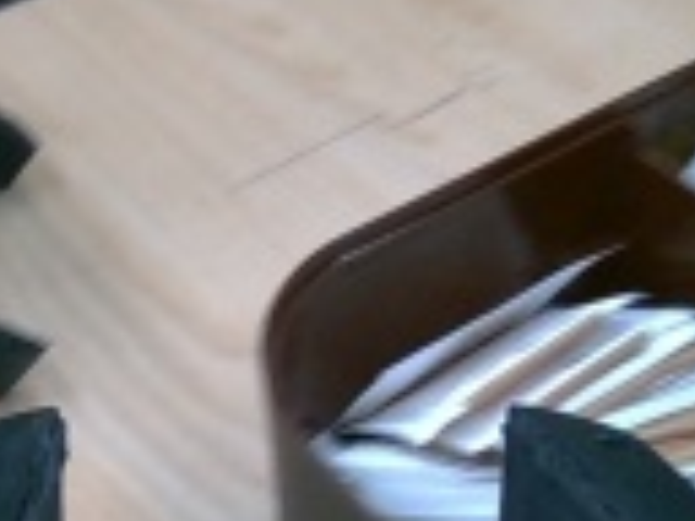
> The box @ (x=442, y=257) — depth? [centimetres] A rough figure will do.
29 cm
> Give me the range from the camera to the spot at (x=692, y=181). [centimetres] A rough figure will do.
30 cm
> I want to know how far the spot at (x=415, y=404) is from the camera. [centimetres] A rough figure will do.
27 cm
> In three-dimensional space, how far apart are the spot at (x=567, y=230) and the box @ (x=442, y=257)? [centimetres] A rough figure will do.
4 cm
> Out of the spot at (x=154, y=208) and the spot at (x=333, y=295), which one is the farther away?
the spot at (x=154, y=208)
